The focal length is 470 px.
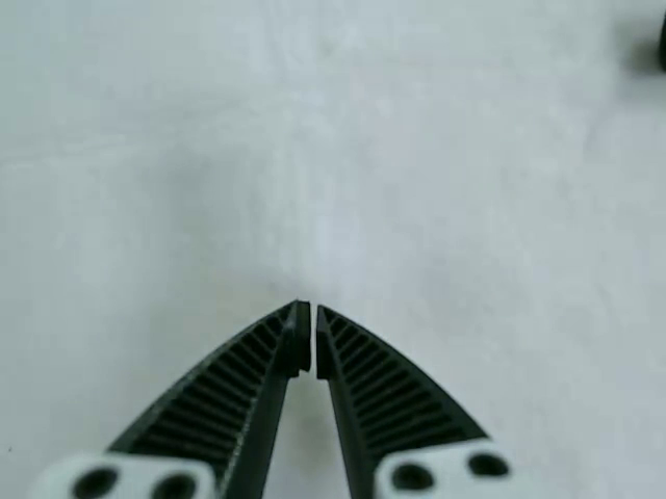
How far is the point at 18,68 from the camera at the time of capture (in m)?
0.227

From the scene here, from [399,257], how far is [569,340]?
53 mm

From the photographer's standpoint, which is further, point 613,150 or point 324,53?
point 324,53

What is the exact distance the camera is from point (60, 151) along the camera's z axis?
0.208 metres

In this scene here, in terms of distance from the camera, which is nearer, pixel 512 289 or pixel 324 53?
pixel 512 289

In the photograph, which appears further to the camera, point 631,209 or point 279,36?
point 279,36

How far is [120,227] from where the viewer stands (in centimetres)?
18.9

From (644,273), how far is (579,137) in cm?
4.2

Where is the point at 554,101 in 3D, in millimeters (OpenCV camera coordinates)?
(66, -44, 141)

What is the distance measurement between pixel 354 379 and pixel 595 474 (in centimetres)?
7.4

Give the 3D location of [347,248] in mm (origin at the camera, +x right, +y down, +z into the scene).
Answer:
(5, 0, 155)

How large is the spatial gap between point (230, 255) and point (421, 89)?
8.7 cm

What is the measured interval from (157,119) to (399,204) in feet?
0.356

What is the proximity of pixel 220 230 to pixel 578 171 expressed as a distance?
119 millimetres

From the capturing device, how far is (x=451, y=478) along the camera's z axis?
0.072m

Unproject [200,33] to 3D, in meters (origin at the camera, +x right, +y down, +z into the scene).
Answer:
(-0.054, -0.088, 0.192)

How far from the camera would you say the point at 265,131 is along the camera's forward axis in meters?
0.173

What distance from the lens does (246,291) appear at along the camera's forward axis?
0.165 metres

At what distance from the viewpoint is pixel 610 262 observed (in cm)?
12.9

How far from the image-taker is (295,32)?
0.580 ft

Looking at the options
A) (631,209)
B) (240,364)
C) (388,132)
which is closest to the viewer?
(240,364)

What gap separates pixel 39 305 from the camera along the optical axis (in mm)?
197

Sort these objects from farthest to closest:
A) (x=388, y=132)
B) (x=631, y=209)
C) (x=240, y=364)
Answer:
(x=388, y=132) > (x=631, y=209) > (x=240, y=364)
